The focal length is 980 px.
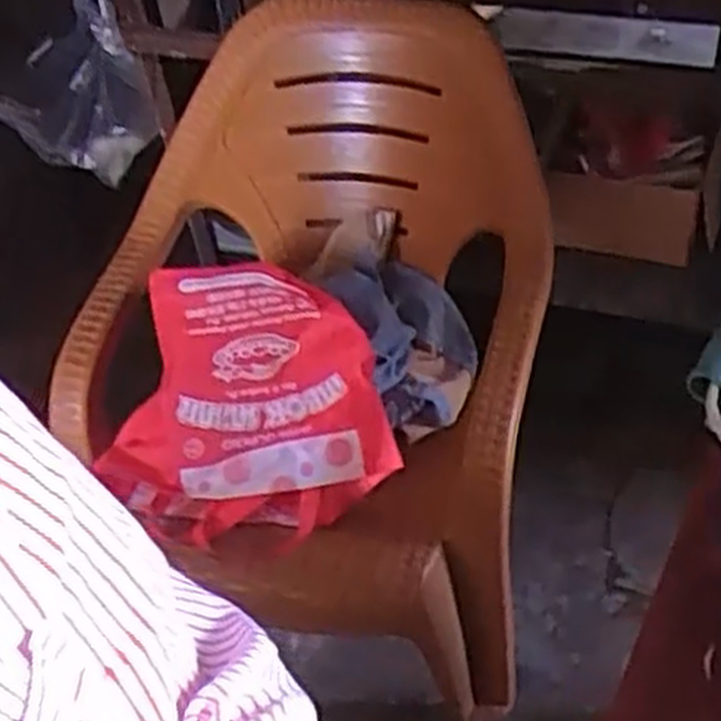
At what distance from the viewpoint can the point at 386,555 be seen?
1.096 meters

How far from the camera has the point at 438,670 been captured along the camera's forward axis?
3.834ft

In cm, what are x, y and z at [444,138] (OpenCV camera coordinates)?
(11.0, -29.3, 127.8)

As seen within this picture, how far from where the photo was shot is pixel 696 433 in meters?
1.491

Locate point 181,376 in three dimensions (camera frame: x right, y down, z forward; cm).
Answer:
(-20.1, 1.8, 111.8)

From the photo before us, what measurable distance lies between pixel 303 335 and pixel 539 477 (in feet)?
1.847

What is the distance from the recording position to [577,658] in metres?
1.321

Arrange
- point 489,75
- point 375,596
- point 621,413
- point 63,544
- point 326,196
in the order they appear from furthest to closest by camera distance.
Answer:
1. point 621,413
2. point 326,196
3. point 489,75
4. point 375,596
5. point 63,544

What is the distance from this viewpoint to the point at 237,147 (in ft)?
4.486

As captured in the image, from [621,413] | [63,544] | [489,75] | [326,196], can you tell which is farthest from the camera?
[621,413]

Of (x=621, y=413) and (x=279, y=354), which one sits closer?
(x=279, y=354)

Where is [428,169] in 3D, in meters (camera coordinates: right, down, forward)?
(0.091, -0.256, 1.304)

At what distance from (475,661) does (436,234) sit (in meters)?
0.558

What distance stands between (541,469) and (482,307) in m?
0.266

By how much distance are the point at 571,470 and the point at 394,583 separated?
52.0cm

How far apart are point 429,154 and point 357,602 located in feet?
1.907

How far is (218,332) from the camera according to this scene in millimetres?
1119

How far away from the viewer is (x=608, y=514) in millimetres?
1478

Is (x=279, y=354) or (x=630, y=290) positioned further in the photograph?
(x=630, y=290)

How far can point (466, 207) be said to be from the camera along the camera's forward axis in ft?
4.258

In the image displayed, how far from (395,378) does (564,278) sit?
401 millimetres

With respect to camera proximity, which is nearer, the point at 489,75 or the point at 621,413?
the point at 489,75

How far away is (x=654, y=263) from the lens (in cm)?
144.4
